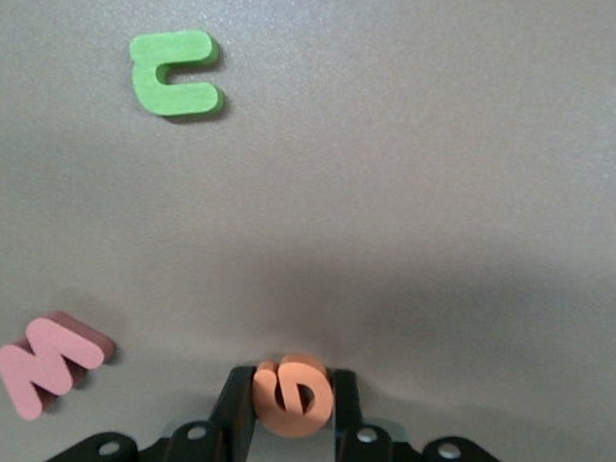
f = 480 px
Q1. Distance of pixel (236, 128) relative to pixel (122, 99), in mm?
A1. 36 mm

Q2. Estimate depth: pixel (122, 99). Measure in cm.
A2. 14.9 cm

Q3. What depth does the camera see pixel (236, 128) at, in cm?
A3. 14.8 cm

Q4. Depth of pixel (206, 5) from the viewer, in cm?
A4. 14.4 cm

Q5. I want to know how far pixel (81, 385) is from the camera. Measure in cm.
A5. 16.3 cm

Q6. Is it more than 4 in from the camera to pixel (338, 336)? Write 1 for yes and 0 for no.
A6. 1

